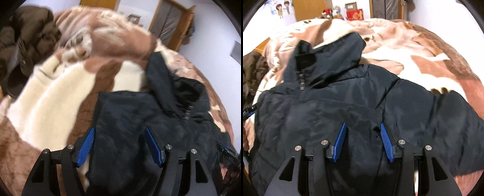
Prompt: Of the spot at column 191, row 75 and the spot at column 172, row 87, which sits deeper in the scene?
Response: the spot at column 191, row 75

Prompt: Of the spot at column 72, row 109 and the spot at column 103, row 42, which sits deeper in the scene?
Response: the spot at column 103, row 42

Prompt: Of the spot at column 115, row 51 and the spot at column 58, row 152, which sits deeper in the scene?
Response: the spot at column 115, row 51

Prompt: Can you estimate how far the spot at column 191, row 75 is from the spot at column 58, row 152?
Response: 748 millimeters

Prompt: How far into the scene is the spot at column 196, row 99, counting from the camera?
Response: 222 millimeters

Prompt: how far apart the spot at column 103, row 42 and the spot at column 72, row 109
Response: 301 millimeters

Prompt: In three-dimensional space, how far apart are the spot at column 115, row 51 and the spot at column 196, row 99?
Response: 368 millimeters

